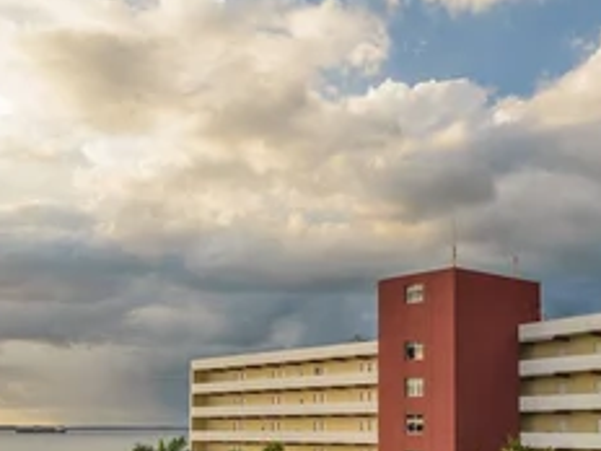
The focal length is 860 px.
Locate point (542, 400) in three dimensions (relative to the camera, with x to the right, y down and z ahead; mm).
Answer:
(13364, 9726, 45755)

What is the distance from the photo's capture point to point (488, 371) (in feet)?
151

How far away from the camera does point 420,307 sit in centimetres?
4710

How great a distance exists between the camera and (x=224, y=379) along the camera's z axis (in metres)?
76.1

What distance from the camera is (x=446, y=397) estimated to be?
1755 inches

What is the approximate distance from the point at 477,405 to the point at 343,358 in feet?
59.7

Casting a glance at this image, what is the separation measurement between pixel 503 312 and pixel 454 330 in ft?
12.8

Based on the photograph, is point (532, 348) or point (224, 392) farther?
point (224, 392)

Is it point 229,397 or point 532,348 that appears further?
point 229,397

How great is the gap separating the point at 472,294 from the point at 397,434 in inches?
351

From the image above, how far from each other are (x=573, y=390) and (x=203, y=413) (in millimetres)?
41111

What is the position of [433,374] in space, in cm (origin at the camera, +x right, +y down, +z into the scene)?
(723, 811, 4557)

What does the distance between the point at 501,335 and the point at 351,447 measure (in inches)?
725

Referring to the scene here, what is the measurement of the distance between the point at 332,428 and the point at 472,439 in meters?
19.6

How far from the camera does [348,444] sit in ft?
199

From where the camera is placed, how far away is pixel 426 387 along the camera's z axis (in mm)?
45778

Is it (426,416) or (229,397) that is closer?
(426,416)

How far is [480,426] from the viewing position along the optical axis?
4494 cm

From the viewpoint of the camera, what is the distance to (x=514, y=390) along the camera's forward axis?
46933 millimetres

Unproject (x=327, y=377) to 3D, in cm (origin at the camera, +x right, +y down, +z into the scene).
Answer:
(212, 1120, 6289)

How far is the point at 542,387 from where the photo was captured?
4645 cm
